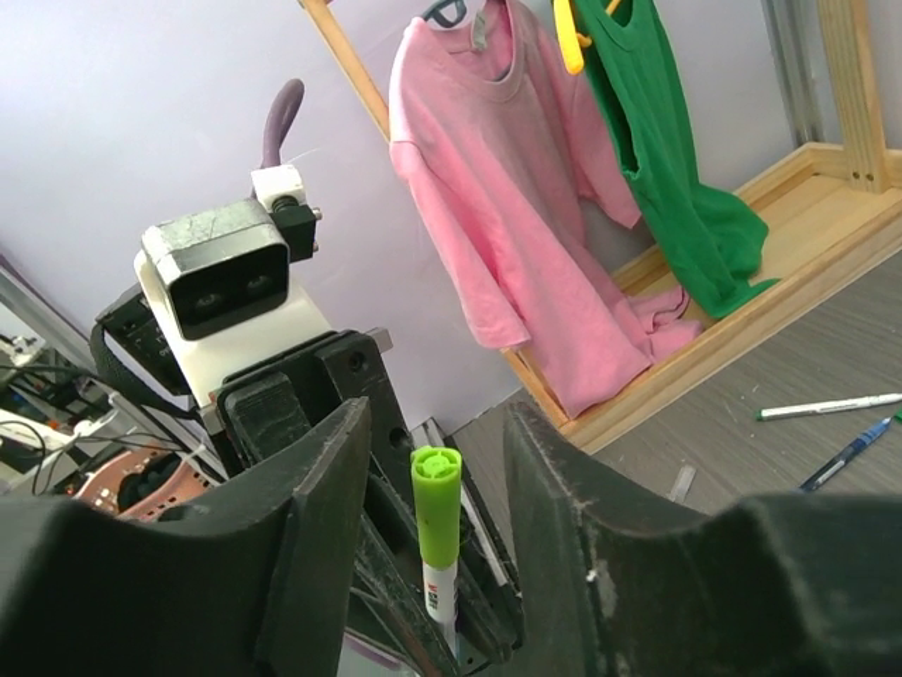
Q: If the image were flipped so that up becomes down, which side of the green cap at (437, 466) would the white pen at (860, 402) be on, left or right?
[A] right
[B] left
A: A
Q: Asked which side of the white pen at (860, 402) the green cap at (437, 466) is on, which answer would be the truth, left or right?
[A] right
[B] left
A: B
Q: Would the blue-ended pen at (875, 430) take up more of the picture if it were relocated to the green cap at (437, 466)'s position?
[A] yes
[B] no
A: A
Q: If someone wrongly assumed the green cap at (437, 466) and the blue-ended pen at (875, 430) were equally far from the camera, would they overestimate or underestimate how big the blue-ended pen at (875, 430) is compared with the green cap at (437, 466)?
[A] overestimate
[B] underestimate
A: B
